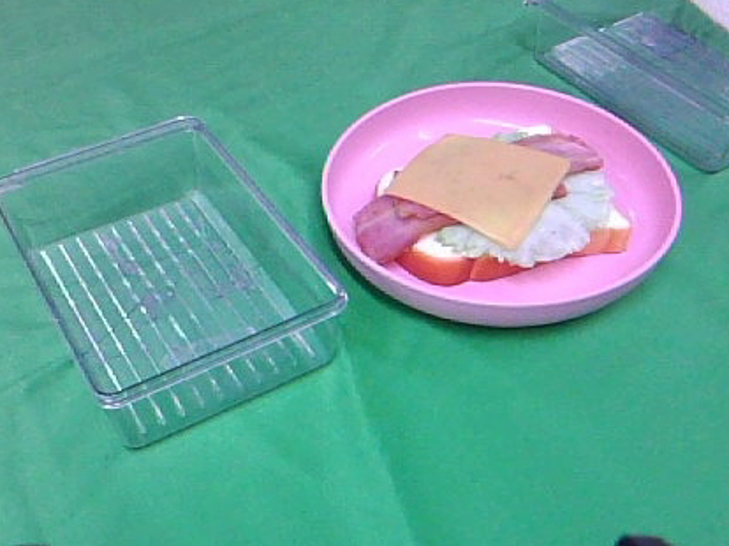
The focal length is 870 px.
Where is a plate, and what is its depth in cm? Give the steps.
Position in the image: (562, 289)
Edge pixels: (324, 204), (680, 204)
Size in pixels = 680 - 324 = 356 px
Actual size ≈ 20.7 cm
Distance from the camera = focal length · actual size / size in pixels = 870 · 20.7 / 356 = 50.6 cm
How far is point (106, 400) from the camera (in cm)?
39.5
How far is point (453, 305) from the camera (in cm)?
47.0
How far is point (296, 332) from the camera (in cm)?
43.1
